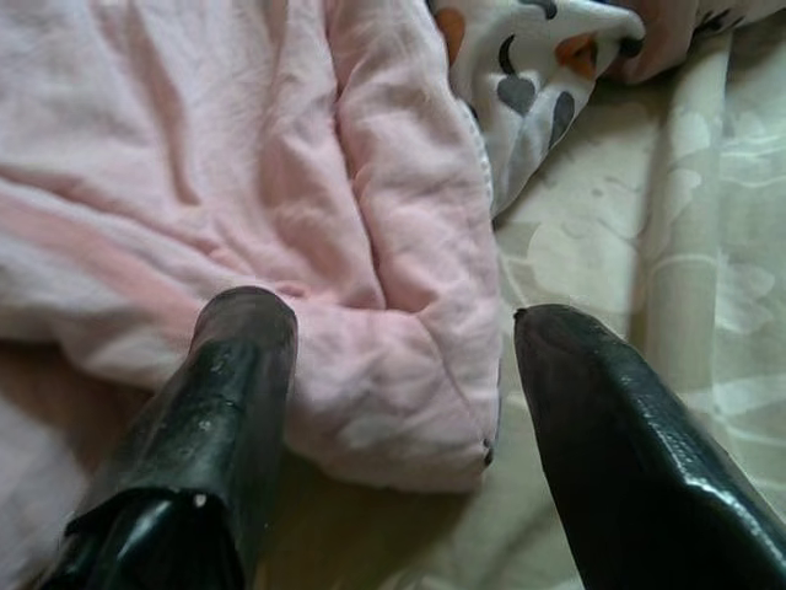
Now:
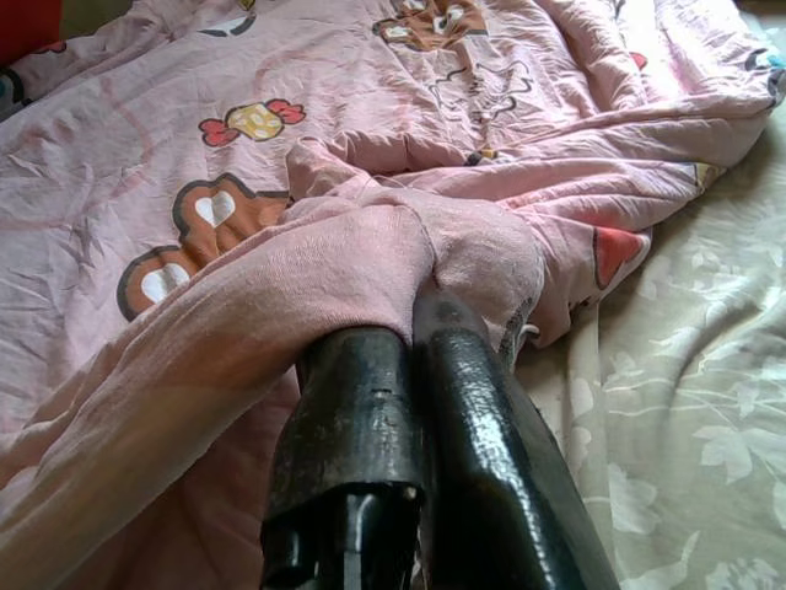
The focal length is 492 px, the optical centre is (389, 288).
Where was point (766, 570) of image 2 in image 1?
out of view
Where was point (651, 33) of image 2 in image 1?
out of view
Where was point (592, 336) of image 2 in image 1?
[717, 71]
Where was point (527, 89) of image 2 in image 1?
out of view
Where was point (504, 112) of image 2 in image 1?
out of view
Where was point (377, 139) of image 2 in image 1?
out of view
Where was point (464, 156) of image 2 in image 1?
out of view
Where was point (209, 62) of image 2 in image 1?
out of view
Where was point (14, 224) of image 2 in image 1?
out of view
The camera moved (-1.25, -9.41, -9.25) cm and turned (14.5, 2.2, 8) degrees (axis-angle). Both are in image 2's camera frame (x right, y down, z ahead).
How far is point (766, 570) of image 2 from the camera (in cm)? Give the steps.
In image 1: out of view, so can't triangulate
Depth ≈ 26.3 cm
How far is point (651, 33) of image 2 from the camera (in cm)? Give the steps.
In image 1: out of view, so can't triangulate
Depth ≈ 64.7 cm
